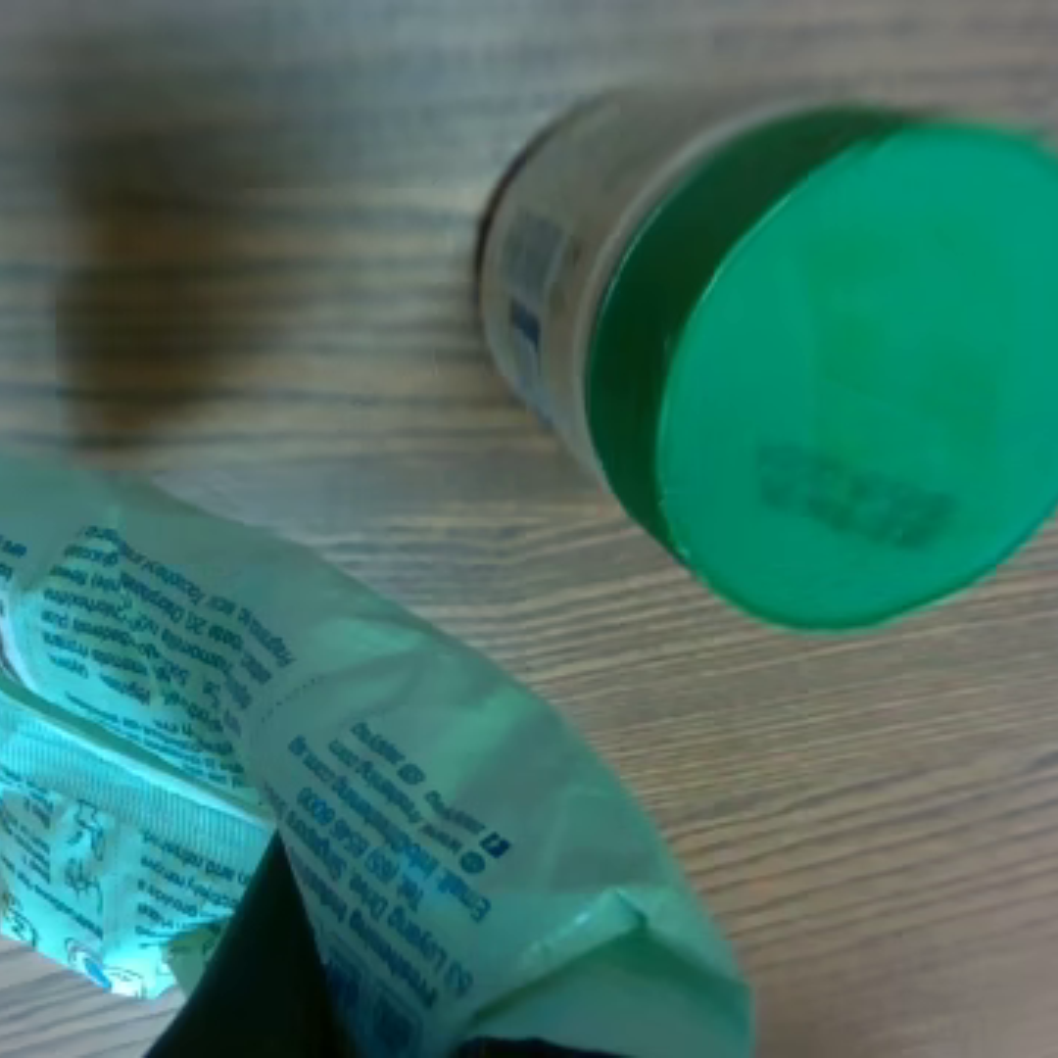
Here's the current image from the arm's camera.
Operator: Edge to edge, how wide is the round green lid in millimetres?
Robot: 61mm
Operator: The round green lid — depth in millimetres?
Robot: 111mm
